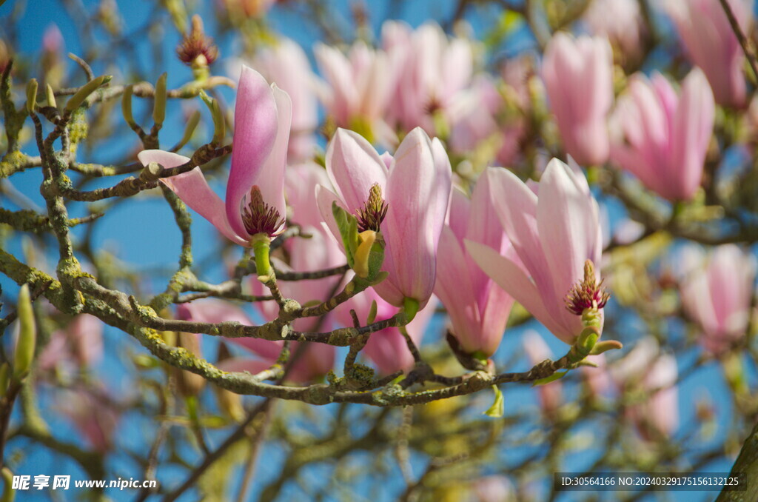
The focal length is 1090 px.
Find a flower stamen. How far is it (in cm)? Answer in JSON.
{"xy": [587, 292], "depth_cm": 48.4}
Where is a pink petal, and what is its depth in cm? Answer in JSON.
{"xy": [415, 215], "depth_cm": 48.8}
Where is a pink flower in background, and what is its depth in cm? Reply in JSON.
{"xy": [466, 276], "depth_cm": 53.9}
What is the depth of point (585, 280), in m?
0.48
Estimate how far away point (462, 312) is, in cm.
54.3
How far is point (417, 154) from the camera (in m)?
0.48
